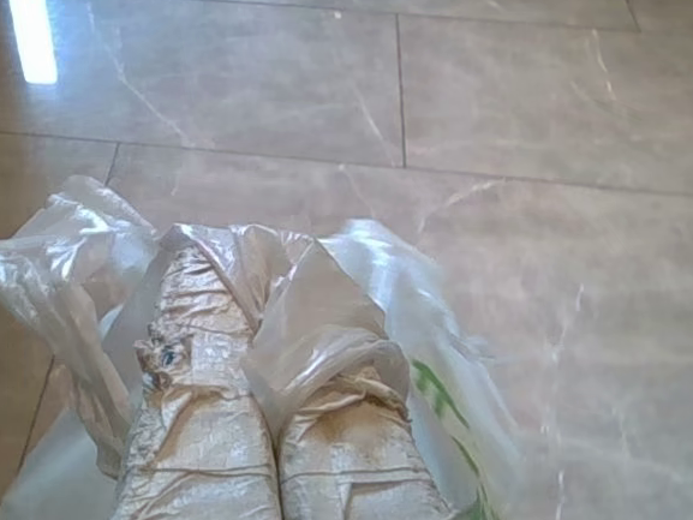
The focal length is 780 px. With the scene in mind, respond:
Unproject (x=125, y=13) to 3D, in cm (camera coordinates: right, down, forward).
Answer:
(-39.6, -44.0, 136.1)

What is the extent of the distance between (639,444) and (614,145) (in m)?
0.524

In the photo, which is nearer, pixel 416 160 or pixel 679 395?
pixel 679 395

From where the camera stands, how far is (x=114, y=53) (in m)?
1.273

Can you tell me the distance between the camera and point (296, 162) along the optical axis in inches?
45.19

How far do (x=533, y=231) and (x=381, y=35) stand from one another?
19.15 inches

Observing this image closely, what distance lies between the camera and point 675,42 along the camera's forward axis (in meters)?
1.500

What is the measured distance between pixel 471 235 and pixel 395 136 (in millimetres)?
218

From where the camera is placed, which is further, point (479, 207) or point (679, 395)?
point (479, 207)

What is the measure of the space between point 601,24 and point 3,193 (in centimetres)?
108.3

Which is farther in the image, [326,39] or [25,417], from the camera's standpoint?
[326,39]

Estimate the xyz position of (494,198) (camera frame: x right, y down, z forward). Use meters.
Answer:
(0.196, -0.084, 1.159)

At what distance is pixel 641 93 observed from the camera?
4.539ft

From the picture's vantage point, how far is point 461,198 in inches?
45.22

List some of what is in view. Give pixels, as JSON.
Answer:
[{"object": "trash bag", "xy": [60, 282]}]

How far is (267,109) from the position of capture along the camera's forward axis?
48.15 inches

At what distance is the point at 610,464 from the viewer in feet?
2.929

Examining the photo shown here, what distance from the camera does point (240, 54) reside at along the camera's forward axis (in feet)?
4.316
